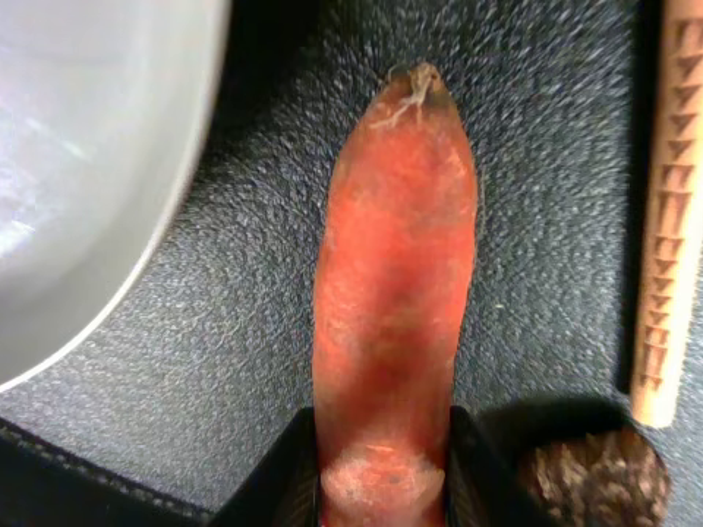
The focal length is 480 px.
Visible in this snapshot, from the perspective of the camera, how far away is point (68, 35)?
0.069 m

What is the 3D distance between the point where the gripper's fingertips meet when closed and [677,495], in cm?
7.5

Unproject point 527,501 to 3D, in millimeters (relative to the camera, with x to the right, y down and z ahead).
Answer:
(22, 30, 58)

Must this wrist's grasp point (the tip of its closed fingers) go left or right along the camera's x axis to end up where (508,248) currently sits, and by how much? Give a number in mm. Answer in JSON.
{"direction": "right", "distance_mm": 20}

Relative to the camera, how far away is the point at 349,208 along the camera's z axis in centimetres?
6.4

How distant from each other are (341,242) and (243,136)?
2.6 centimetres

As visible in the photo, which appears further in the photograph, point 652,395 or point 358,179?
point 652,395

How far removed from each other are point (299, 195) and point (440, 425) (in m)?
0.044

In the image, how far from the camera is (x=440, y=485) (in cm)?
7.7

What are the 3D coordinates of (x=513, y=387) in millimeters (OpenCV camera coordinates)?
(34, 26, 97)

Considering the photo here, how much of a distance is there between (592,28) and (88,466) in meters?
0.164

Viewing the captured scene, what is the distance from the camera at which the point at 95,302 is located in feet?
0.244

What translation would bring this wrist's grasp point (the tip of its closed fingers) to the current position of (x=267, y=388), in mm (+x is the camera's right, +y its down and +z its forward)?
(-26, -5, 16)

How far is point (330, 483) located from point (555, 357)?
48 millimetres

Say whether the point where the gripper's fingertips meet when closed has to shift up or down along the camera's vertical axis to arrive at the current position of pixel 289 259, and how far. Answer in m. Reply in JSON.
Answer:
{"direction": "up", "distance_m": 0.035}

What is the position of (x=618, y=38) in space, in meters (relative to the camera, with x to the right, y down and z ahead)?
(0.035, -0.029, 0.059)

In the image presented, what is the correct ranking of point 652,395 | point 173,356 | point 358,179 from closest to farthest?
point 358,179
point 652,395
point 173,356

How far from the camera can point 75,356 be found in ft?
0.382

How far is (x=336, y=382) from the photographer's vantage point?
7.2 centimetres

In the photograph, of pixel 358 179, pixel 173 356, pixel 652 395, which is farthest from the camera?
pixel 173 356

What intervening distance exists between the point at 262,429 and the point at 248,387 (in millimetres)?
15

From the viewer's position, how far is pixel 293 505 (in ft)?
0.218

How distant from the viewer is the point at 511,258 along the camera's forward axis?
8.0cm

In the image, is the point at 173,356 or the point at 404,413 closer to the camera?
the point at 404,413

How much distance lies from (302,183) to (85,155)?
0.035 m

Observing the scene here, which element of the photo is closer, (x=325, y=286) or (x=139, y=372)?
(x=325, y=286)

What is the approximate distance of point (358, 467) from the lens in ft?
0.242
